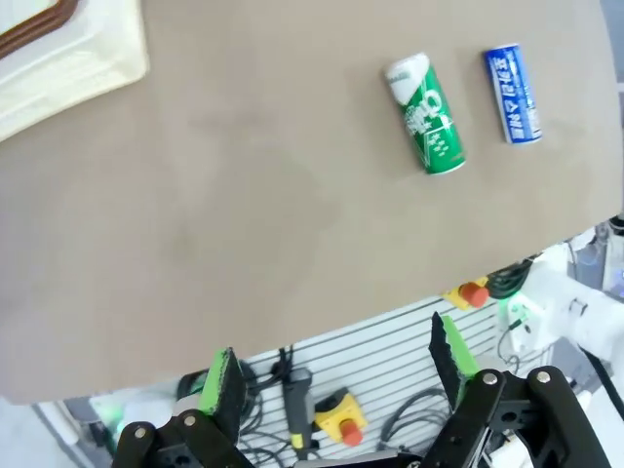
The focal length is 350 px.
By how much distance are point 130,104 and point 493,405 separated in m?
0.385

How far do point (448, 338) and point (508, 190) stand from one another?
0.427m

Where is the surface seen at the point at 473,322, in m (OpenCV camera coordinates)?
(0.333, 0.172, 0.671)

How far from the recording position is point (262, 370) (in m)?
0.587

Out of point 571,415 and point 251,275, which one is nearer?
point 571,415

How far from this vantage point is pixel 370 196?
1.330ft

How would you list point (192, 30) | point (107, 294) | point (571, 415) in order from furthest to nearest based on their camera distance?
point (107, 294)
point (192, 30)
point (571, 415)

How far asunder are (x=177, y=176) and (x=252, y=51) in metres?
0.155

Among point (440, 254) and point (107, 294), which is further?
point (440, 254)

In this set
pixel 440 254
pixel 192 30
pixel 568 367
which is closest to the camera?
pixel 192 30

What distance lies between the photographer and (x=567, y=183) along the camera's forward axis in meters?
0.486

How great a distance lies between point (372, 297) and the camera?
442 millimetres

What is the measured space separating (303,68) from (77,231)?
30.8 cm

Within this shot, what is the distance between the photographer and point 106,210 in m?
0.337

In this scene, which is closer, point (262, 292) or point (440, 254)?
point (262, 292)

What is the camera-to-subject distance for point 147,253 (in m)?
0.361

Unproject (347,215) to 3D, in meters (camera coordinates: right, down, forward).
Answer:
(0.040, -0.027, 0.405)

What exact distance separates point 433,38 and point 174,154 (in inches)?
13.30

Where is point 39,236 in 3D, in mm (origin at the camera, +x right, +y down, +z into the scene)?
(-316, -4, 322)

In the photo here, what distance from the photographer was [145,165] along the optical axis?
33.7cm

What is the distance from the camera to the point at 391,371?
2.148ft

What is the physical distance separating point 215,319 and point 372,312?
0.198 m

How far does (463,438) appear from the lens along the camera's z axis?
6.6 centimetres
